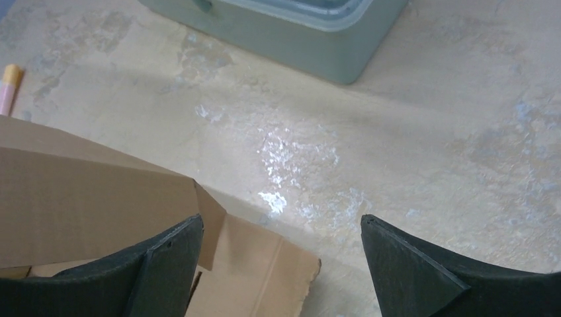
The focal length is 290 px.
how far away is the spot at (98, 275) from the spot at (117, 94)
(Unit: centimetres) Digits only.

43.9

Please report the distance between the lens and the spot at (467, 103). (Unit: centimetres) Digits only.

28.0

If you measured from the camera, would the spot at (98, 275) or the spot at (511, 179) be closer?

spot at (98, 275)

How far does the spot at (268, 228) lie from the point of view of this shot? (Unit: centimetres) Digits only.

29.6

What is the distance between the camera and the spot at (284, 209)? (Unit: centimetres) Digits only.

29.8

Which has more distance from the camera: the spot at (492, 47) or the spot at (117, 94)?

spot at (117, 94)

